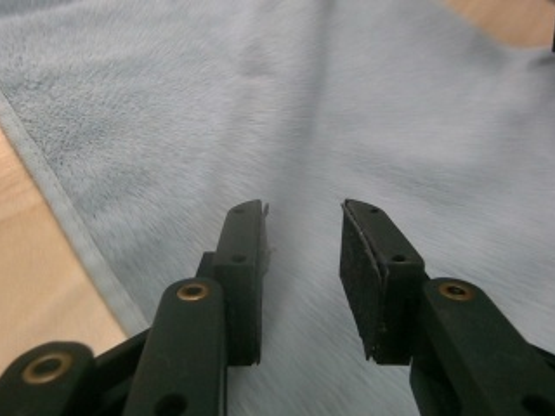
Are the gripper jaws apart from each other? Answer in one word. Yes
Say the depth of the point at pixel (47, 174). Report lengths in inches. I'd say 5.4 inches.
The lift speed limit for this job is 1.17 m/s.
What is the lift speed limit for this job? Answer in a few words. 1.17 m/s
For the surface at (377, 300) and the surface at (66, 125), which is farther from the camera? The surface at (66, 125) is further away.
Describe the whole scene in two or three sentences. A soft cloth in a pale blue-grey color lies spread over a light wooden surface. The two dark jaws of a gripper reach in from the bottom of the view, held open above the cloth. Bare wood shows at the left and at the top right.
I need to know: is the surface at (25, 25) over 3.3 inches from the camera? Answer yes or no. yes
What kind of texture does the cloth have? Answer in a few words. Soft and fuzzy, with a short pile
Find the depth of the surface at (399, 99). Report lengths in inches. Roughly 9.0 inches.
